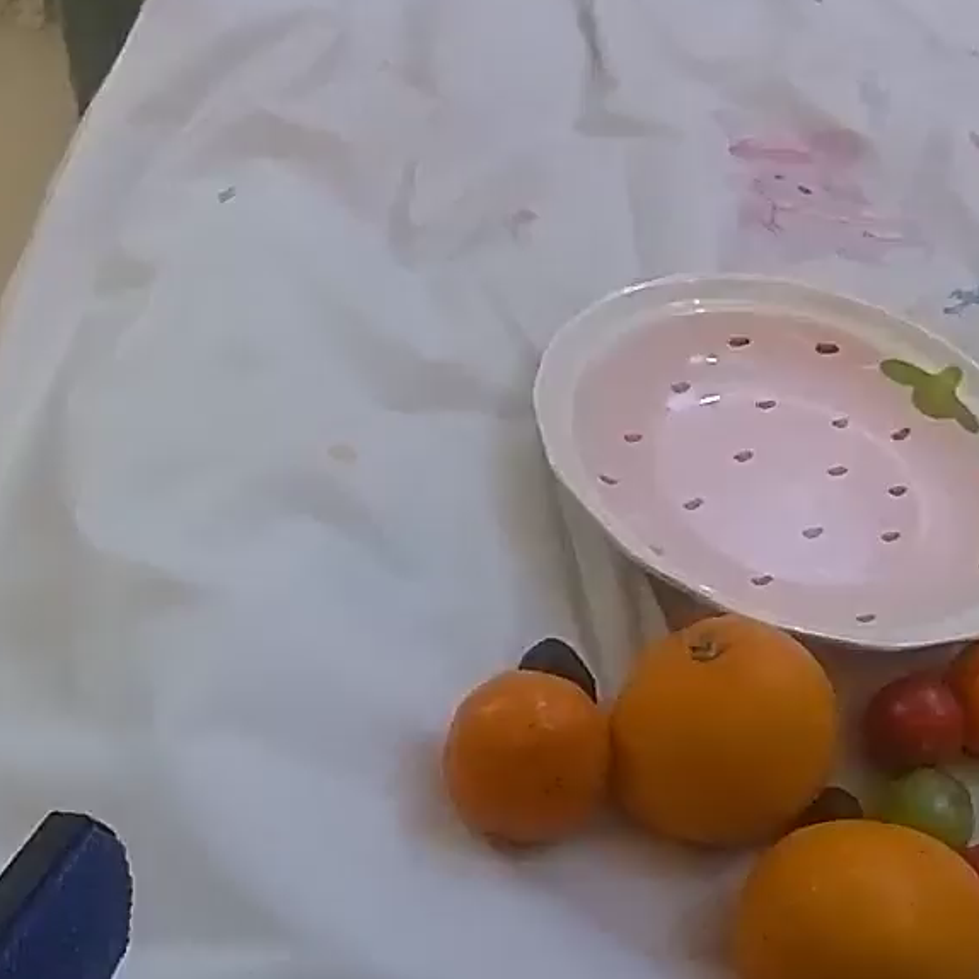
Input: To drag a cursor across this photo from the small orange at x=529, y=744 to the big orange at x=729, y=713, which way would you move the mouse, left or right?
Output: right
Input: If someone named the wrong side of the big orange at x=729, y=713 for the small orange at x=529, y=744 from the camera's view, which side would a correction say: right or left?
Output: left
